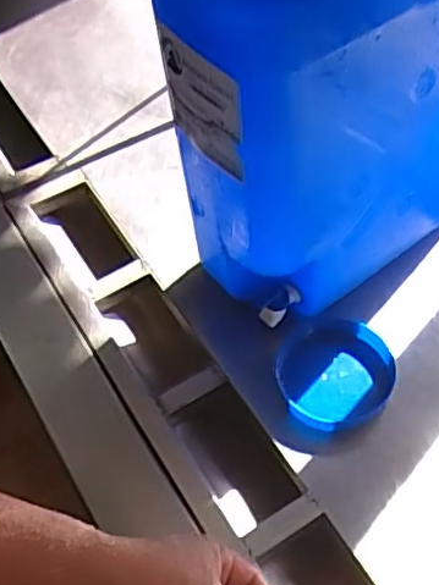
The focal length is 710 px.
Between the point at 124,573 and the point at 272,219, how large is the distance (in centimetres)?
34.6

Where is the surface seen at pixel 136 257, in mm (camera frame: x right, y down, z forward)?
(-102, -44, 895)

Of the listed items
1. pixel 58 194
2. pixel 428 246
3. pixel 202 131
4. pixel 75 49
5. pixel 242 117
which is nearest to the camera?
pixel 242 117

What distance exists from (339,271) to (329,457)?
0.666ft

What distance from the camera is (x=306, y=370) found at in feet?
2.534

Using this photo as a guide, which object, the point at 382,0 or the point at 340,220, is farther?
the point at 340,220

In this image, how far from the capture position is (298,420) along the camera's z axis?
0.724 metres

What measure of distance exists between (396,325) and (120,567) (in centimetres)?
46.8

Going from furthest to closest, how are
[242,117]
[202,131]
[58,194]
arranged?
[58,194], [202,131], [242,117]

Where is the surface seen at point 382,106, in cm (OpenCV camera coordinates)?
(13.7, -15.6, 58.8)

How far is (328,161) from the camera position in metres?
0.606

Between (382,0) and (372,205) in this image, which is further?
(372,205)

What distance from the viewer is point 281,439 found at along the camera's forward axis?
715 millimetres

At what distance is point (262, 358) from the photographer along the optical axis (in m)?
0.804

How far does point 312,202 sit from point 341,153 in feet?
0.202

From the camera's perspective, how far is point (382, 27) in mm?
533

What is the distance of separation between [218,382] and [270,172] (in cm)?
27.1

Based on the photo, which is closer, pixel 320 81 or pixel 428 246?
pixel 320 81

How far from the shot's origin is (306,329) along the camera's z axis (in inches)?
31.16

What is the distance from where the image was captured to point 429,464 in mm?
693

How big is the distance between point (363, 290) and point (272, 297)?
125 millimetres

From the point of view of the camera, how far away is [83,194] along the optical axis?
1.014m

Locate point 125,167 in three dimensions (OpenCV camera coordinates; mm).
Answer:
(-132, -177, 1022)
